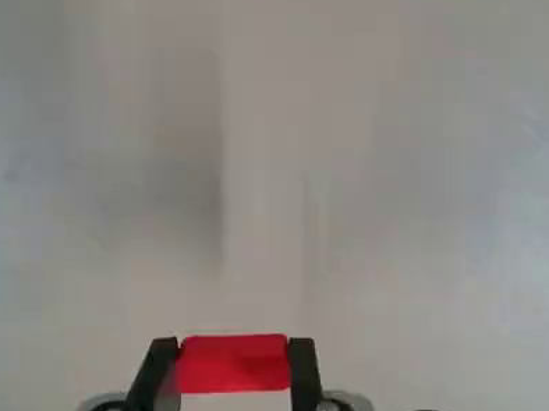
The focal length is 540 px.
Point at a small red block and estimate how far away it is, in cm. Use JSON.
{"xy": [216, 364], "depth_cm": 14.5}
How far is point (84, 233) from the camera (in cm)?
21.6
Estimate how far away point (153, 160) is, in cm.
20.8
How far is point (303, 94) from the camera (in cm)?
19.9
